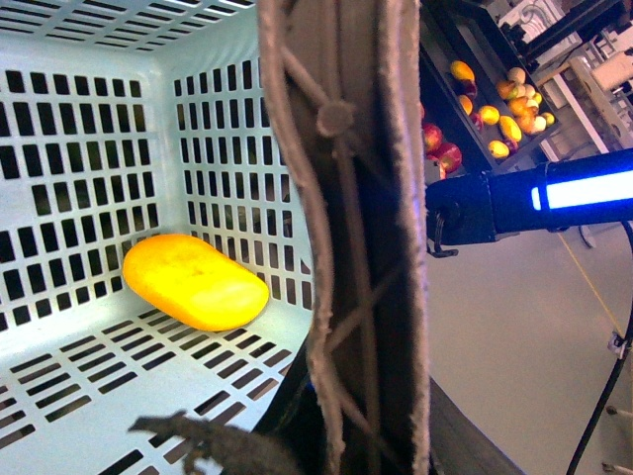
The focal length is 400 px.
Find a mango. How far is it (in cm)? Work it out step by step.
Location: (195, 280)
Opposite edges: (135, 245), (251, 320)
Apparent span = sqrt((251 - 135)^2 + (320 - 245)^2) = 138 px
Physical span: about 10.6 cm
Depth = focal length * physical span / apparent span = 400 * 10.6 / 138 = 30.7 cm
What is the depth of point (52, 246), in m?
0.28
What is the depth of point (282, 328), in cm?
29.5
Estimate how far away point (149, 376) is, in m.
0.25
